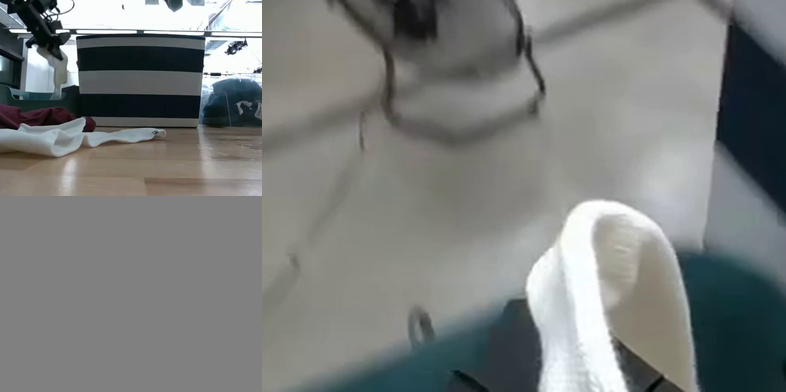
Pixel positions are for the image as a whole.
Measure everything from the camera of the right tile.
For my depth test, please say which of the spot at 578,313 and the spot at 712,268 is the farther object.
The spot at 712,268.

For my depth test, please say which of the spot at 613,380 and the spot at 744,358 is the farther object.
The spot at 744,358.

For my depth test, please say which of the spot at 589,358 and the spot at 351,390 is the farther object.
The spot at 351,390.

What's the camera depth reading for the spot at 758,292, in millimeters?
About 261 millimeters.

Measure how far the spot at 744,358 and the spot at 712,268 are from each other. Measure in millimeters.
About 52 millimeters.

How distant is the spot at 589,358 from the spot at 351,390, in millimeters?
About 197 millimeters.

